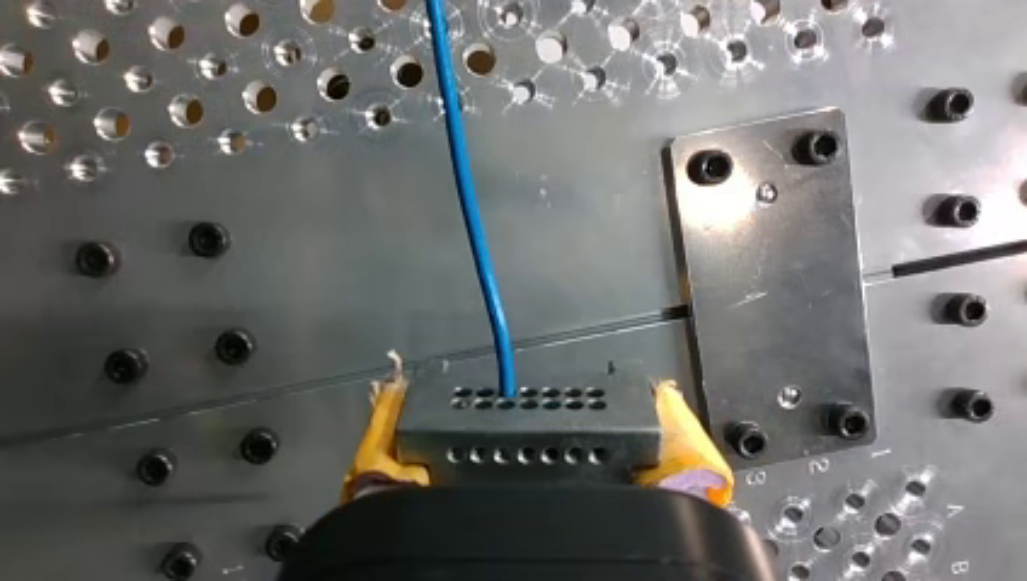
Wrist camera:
Width of the screwed metal plate please. (Unit: cm)
Answer:
5
I'm curious how long the screwed metal plate is. (Unit: cm)
Answer:
10
Depth of the screwed metal plate from the viewer? (Unit: cm)
Answer:
21
